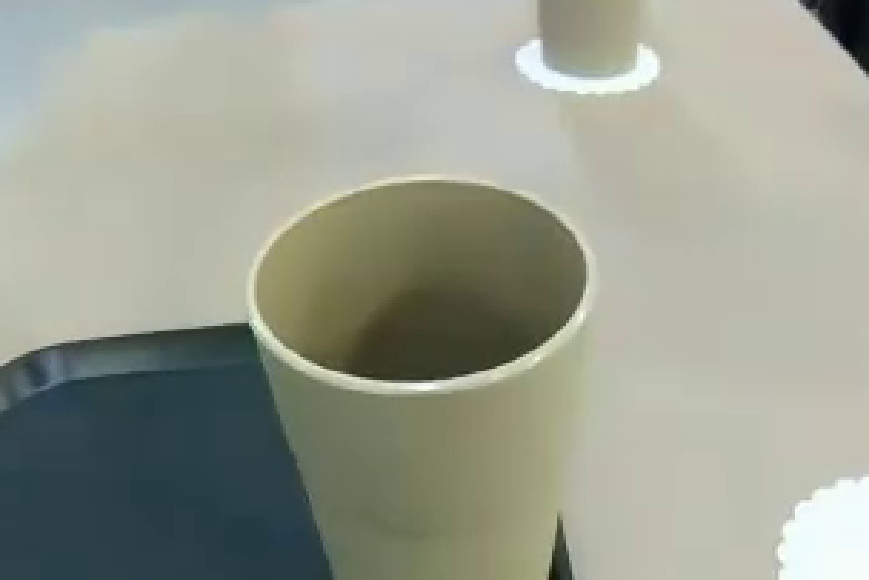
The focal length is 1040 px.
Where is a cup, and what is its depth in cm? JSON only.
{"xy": [421, 304], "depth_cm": 29.6}
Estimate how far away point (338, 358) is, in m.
0.296
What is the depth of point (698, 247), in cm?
50.3
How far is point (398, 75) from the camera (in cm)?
65.9
